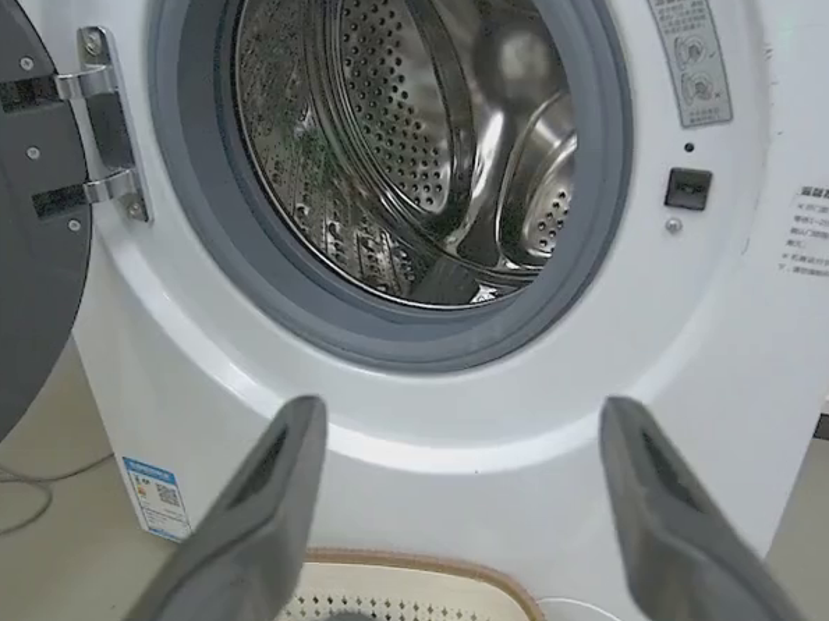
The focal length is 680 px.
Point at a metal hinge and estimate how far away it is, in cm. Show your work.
Position in the image: (91, 87)
Edge pixels: (78, 43), (113, 201)
Span in pixels = sqrt((113 - 78)^2 + (201 - 43)^2) = 162 px
True span: about 11.1 cm
Distance from the camera = focal length * true span / span in pixels = 680 * 11.1 / 162 = 46.6 cm
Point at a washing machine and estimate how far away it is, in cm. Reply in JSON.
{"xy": [425, 152], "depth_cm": 83.0}
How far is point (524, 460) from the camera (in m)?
0.500
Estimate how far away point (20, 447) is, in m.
0.953
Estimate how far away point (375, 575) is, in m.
0.587
